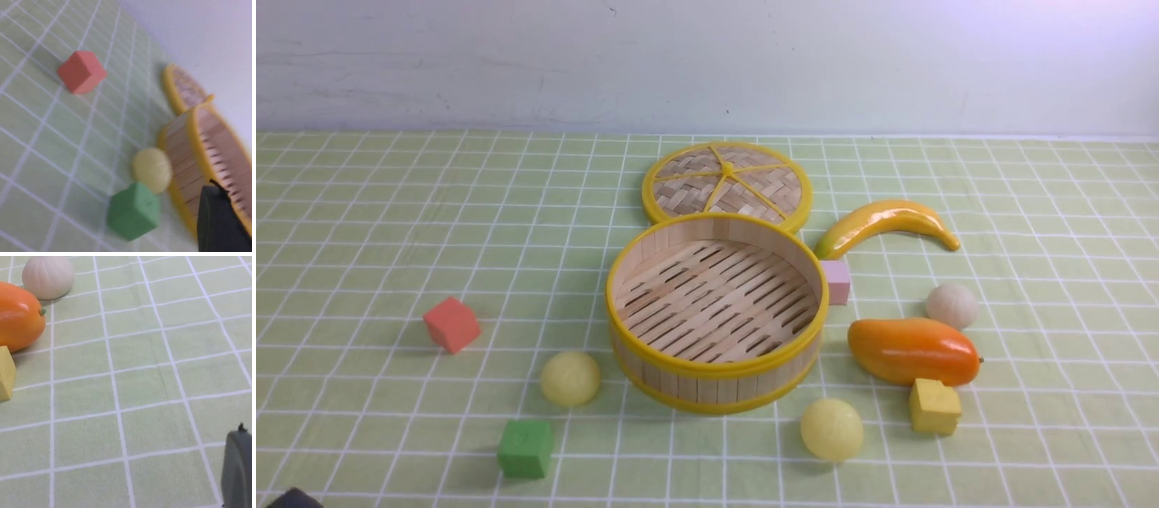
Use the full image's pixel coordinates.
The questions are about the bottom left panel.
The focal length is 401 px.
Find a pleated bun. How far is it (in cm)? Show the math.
Pixel: (48, 275)
Opposite edges: (22, 282), (73, 268)
Size in the image = sqrt((73 - 22)^2 + (282 - 268)^2) = 53 px
Physical size: about 5.3 cm
Distance from the camera = focal length * physical size / size in the image = 401 * 5.3 / 53 = 40.1 cm
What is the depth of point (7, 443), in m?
0.294
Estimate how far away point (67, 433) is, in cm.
29.1
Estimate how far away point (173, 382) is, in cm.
30.9
